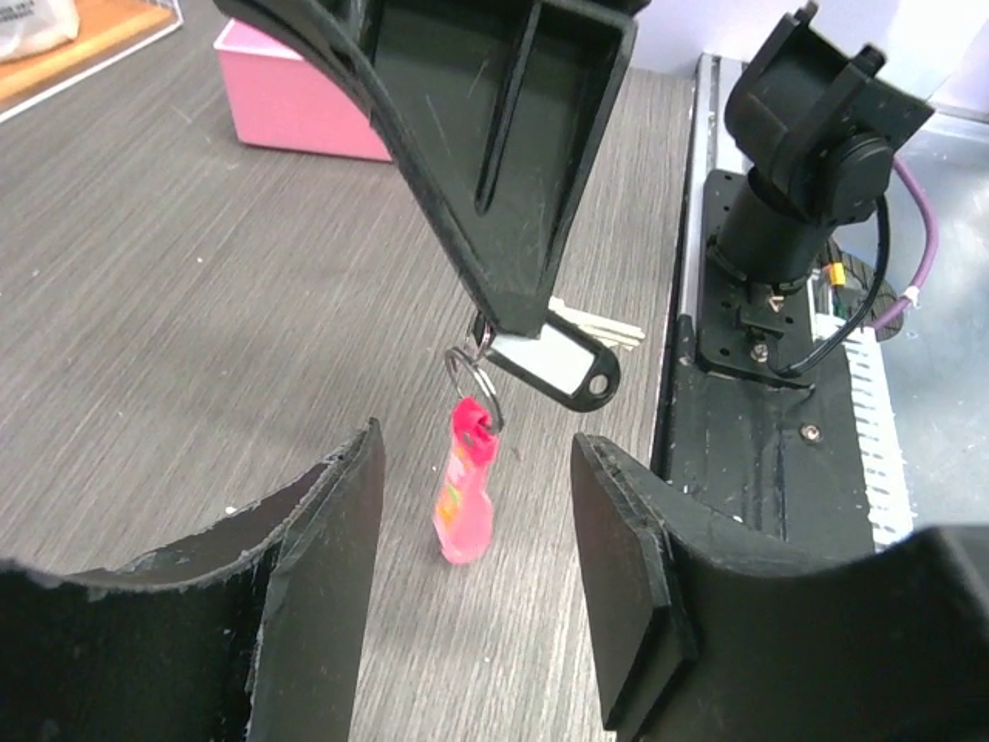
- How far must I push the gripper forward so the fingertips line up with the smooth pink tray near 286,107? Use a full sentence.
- Along the gripper's pointing direction, the smooth pink tray near 286,107 lies ahead of the fingertips by 32.4 centimeters.
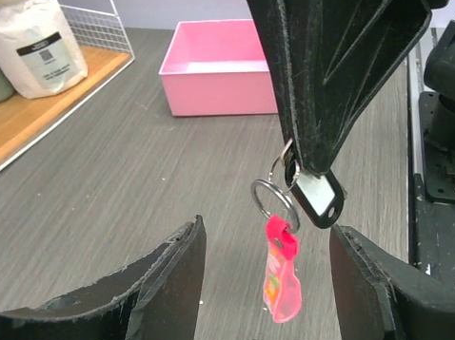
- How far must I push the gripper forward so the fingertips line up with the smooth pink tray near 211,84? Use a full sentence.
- Along the gripper's pointing direction, the smooth pink tray near 211,84 lies ahead of the fingertips by 33.7 centimeters.
